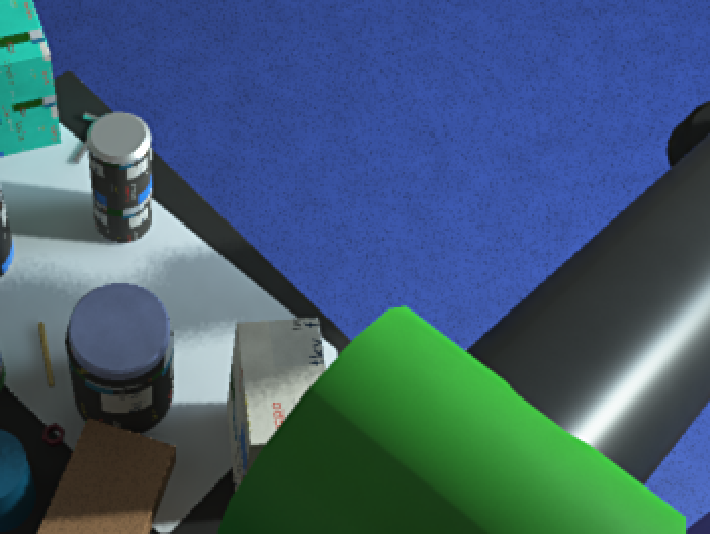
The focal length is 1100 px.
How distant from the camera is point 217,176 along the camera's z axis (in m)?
2.157

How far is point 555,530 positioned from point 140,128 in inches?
26.10

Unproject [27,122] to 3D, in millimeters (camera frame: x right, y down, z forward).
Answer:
(-305, -134, 995)

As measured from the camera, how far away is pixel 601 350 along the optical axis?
14.76 inches

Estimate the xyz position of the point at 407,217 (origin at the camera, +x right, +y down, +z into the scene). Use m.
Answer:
(0.102, -0.098, 2.173)

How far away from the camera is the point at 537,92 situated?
7.827ft

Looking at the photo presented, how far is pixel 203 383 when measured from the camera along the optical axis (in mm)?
938

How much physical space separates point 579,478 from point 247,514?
9.5 cm

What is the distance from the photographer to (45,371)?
92.2cm

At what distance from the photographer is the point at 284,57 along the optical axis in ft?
7.672

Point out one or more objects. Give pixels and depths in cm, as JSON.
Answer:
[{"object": "jar", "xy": [122, 357], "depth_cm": 80.6}, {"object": "box", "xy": [102, 512], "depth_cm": 83.5}]

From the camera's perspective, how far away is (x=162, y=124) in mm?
2204

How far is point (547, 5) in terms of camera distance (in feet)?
8.281
